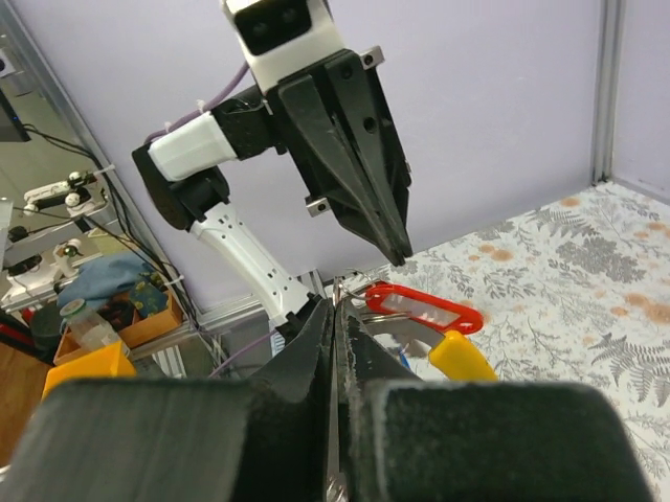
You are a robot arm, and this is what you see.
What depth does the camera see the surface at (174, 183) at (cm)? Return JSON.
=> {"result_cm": 53.7}
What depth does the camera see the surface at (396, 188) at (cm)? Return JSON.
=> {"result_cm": 27.9}
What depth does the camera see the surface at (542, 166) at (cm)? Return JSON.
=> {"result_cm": 95.2}
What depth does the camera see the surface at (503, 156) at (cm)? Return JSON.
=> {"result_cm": 91.6}
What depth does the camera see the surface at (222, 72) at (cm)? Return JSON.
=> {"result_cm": 70.3}
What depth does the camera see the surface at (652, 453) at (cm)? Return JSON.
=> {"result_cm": 46.3}
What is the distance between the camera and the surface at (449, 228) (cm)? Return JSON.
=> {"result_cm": 97.8}
